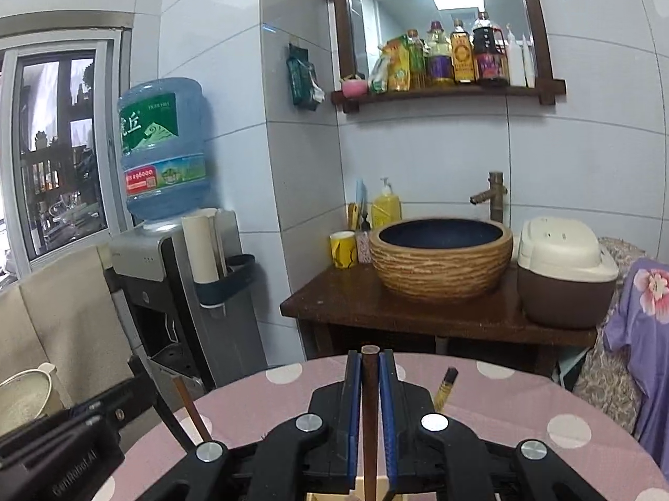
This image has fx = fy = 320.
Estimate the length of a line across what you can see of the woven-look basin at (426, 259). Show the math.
Actual size ≈ 32.9 cm
Opposite edges: (373, 259), (508, 259)
Size in the image = 508 - 373 = 135 px
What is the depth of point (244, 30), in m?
0.641
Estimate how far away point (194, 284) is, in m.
0.730
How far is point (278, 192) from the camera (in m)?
0.817
